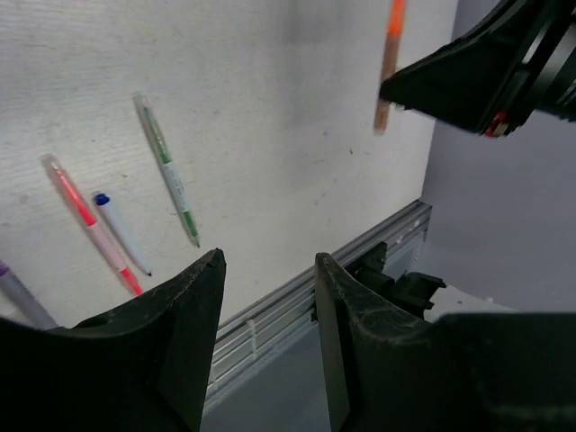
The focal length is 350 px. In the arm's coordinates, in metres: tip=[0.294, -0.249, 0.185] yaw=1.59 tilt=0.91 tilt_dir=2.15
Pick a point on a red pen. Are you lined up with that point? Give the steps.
Red pen: at (65, 184)
Spot straight below the gripper: (101, 172)
Offset right in the image ≈ -0.027 m
Offset up in the image ≈ -0.001 m
Image right, in the arm's axes = (cos(yaw), sin(yaw)) = (cos(1.59), sin(1.59)) = (-0.019, 1.000)
Image up, in the arm's axes = (-sin(yaw), cos(yaw)) = (-1.000, -0.019)
Move = offset right * image right + offset up * image up = -0.027 * (-0.019, 1.000) + (-0.001) * (-1.000, -0.019) = (0.002, -0.027) m
Target = tip + move = (0.294, -0.249) + (0.002, -0.027) = (0.296, -0.276) m
Distance to move = sqrt(0.002^2 + (-0.027)^2) = 0.027 m
Lined up (within 0.02 m)? 0.027 >= 0.02, so no
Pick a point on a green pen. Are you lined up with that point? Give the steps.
Green pen: at (150, 126)
Spot straight below the gripper: (101, 172)
Offset right in the image ≈ 0.040 m
Offset up in the image ≈ 0.027 m
Image right, in the arm's axes = (cos(yaw), sin(yaw)) = (cos(1.59), sin(1.59)) = (-0.019, 1.000)
Image up, in the arm's axes = (-sin(yaw), cos(yaw)) = (-1.000, -0.019)
Move = offset right * image right + offset up * image up = 0.040 * (-0.019, 1.000) + 0.027 * (-1.000, -0.019) = (-0.028, 0.039) m
Target = tip + move = (0.294, -0.249) + (-0.028, 0.039) = (0.266, -0.210) m
Distance to move = sqrt((-0.028)^2 + 0.039^2) = 0.048 m
Lined up (within 0.02 m)? 0.048 >= 0.02, so no
